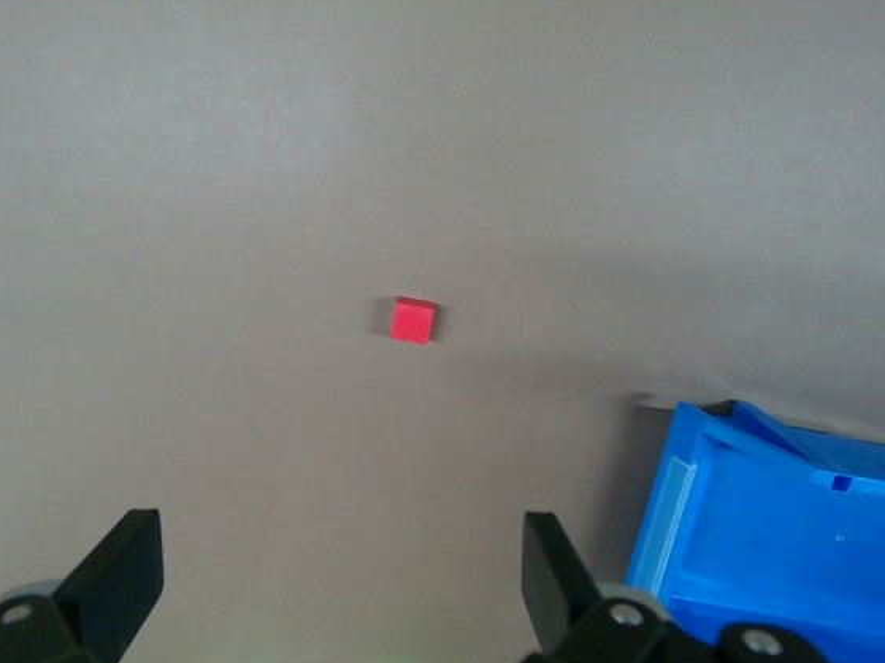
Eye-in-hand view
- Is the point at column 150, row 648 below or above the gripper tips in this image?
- Below.
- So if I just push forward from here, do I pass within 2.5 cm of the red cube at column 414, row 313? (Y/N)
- N.
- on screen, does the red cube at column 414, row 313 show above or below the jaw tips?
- Above.
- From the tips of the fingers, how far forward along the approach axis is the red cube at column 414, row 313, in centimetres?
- 41.3 cm.
